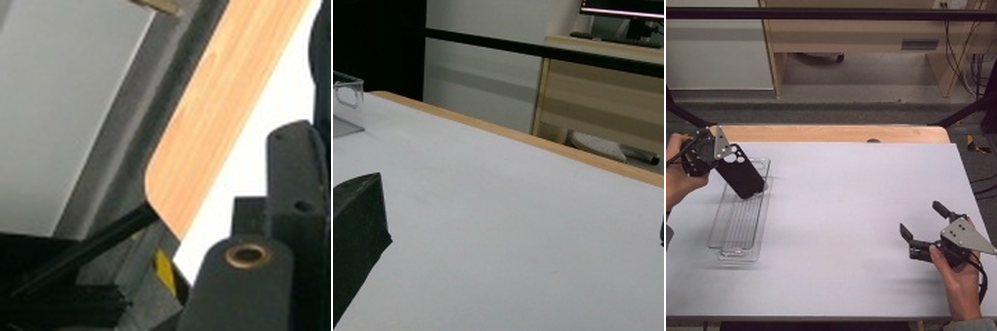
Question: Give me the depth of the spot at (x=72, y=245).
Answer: 1.37 m

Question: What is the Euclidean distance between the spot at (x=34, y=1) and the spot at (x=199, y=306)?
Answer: 1.33 m

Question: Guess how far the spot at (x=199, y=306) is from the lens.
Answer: 0.06 m

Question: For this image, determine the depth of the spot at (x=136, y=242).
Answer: 1.50 m

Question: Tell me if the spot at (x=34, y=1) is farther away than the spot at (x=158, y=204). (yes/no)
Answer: yes

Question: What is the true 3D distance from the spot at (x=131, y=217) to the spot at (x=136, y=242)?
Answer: 0.14 m

